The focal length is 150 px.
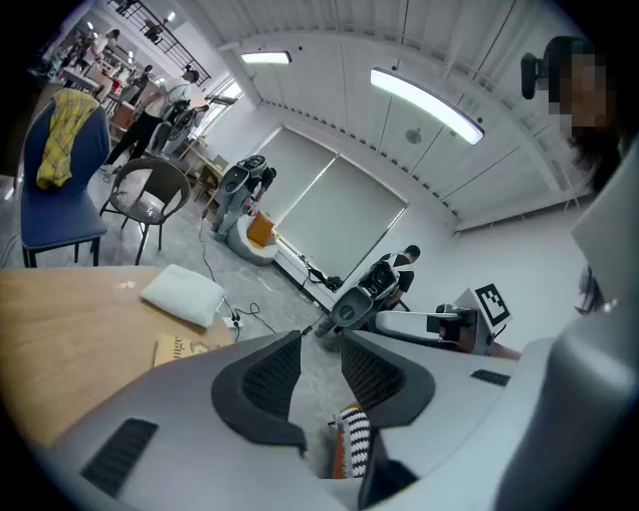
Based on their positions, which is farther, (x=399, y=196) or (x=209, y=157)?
(x=209, y=157)

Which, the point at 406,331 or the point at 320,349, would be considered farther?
the point at 320,349

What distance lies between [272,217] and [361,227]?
5.799ft

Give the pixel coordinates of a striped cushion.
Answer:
[353, 440]

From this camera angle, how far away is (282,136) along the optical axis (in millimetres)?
3120

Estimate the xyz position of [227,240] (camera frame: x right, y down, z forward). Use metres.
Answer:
(-1.357, -0.226, 2.043)

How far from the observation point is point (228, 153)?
3.210 metres

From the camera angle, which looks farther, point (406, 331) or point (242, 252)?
point (242, 252)

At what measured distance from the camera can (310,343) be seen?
5.034 ft

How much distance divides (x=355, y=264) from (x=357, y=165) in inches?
76.36

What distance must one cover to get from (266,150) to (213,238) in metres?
2.654

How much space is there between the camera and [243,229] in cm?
211.0

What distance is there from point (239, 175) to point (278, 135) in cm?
237.1

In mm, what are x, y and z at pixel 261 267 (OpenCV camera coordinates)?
(-922, 192, 2332)

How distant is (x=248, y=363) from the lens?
66mm

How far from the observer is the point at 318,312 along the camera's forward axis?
240.0 centimetres

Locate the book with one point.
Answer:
(179, 349)

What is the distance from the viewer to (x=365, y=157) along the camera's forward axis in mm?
2610

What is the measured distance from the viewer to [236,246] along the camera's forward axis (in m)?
2.017
